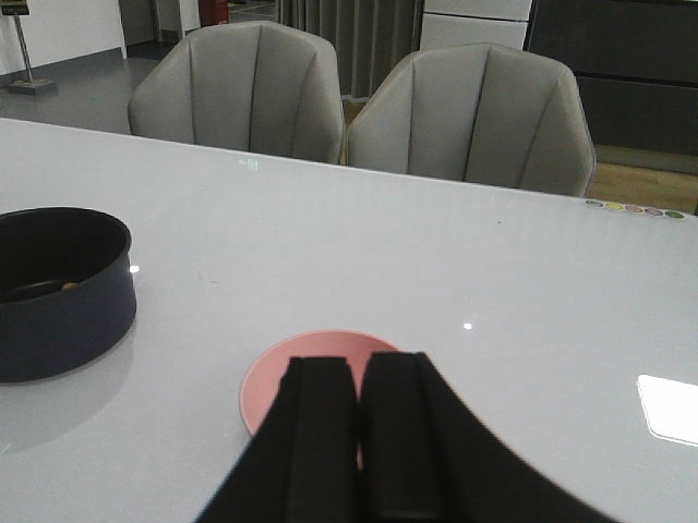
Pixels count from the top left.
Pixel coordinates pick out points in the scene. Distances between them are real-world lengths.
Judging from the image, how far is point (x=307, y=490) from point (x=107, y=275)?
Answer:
43.0 centimeters
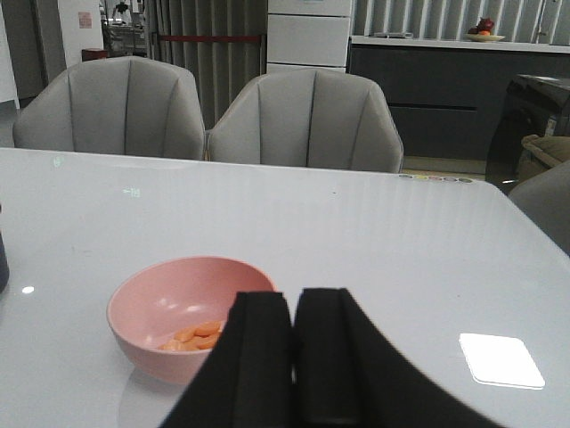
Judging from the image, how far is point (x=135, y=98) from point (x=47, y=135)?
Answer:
23.8 centimeters
